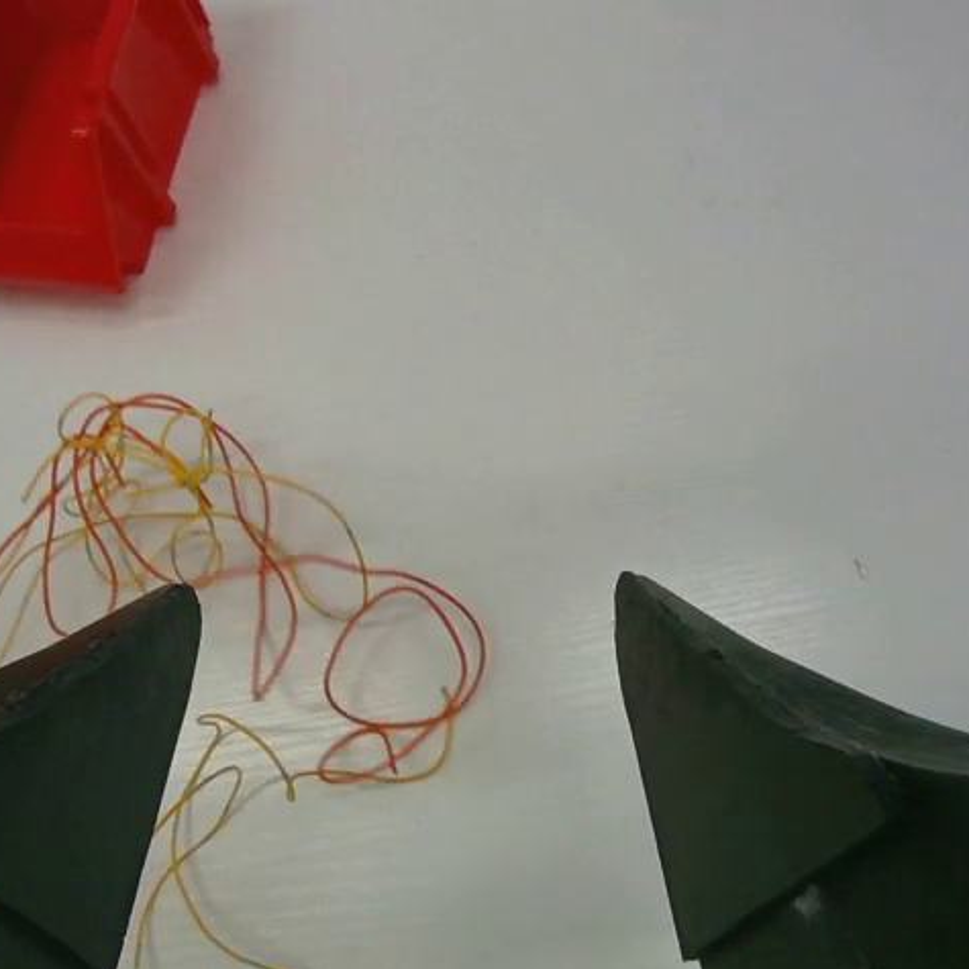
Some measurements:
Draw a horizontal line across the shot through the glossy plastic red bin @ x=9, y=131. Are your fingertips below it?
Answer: yes
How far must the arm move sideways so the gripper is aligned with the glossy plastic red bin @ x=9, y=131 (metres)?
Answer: 0.216 to the left
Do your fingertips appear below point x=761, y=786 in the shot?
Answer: no
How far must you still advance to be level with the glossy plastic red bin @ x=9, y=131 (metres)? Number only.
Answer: 0.337
